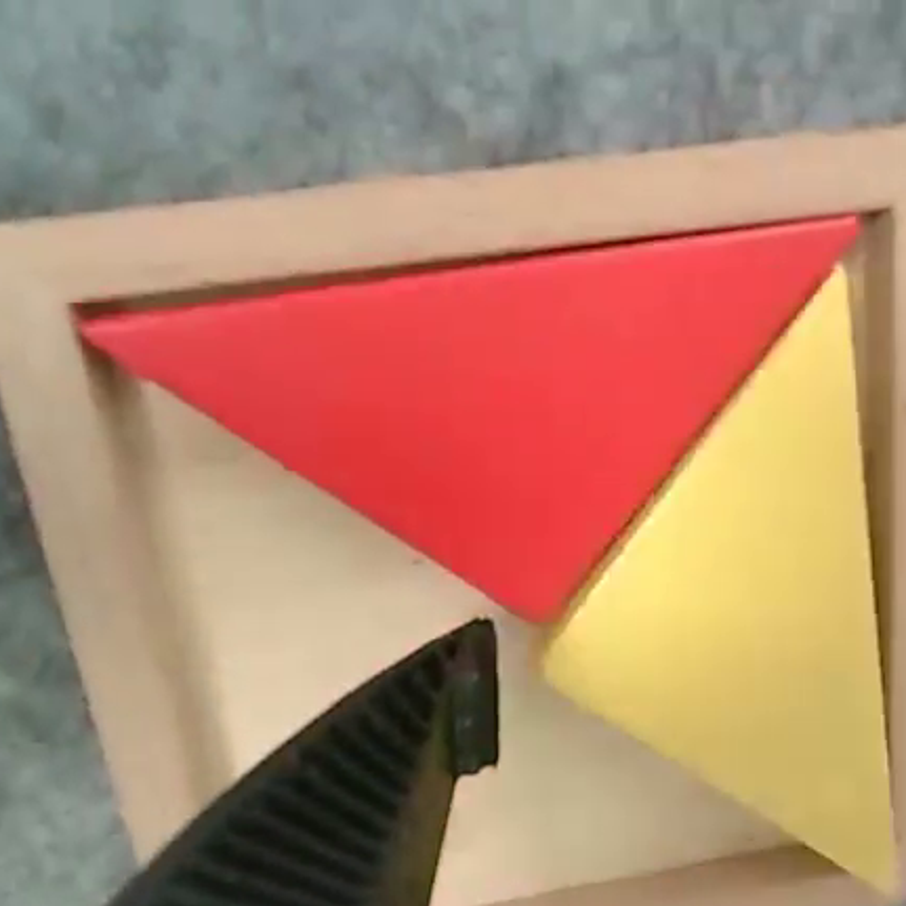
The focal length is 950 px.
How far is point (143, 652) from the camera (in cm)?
12.3
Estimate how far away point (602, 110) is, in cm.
12.1
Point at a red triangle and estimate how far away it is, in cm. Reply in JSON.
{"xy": [492, 408], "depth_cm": 12.0}
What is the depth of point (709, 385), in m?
0.124
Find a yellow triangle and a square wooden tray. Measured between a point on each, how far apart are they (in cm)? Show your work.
Yellow triangle: pixel (743, 629), depth ≈ 13.6 cm
Square wooden tray: pixel (80, 547), depth ≈ 11.8 cm
Gap across the image ≈ 8.6 cm
Depth gap = 13.6 - 11.8 = 1.8 cm
Total distance = √(gap across the image² + depth gap²) = √(8.6² + 1.8²) = 8.8 cm
